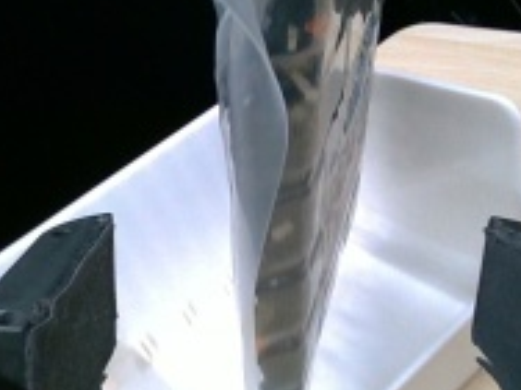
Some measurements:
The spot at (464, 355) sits 21.6 cm from the camera.
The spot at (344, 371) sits 26.1 cm from the camera.
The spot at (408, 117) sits 26.7 cm from the camera.
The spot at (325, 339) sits 27.8 cm from the camera.
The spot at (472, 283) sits 26.9 cm from the camera.
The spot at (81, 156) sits 90.8 cm from the camera.
